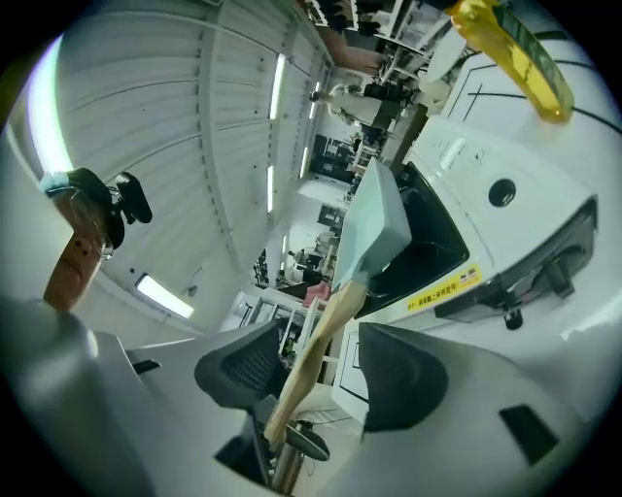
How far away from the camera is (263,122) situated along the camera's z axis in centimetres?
261.0

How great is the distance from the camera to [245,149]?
8.249 feet

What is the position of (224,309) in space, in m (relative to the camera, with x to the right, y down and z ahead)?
(-2.393, 1.611, 3.387)

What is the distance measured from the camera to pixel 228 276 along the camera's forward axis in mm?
3658

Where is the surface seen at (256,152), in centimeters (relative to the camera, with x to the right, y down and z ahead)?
(-133.1, -219.3, 289.3)

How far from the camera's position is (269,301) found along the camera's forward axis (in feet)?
11.88

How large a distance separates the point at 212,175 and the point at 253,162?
1372mm

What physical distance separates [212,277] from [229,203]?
1701 mm

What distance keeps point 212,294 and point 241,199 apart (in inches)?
93.81

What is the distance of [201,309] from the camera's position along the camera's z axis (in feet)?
8.95

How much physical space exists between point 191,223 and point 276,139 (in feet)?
9.41

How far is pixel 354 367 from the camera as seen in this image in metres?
0.33

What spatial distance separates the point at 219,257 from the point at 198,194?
62.05 inches

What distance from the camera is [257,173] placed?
3.31 metres

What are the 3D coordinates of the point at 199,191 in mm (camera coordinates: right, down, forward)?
(-1809, -900, 1896)

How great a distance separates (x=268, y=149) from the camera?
335.0 centimetres

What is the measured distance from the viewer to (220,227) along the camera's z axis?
2.73 m

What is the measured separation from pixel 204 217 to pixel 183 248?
64.9cm
